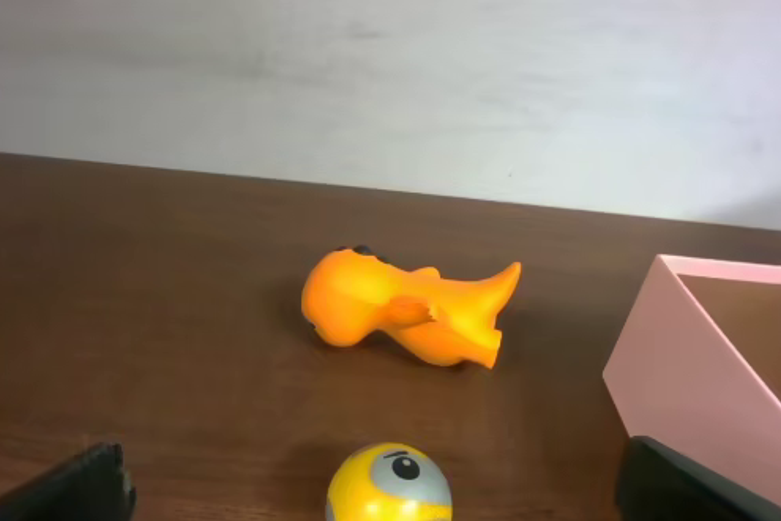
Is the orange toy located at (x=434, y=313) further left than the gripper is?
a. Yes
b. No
b
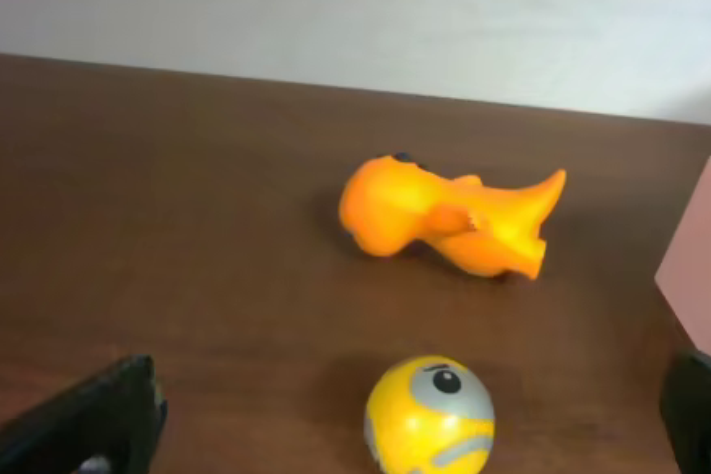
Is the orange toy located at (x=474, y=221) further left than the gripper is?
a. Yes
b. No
b
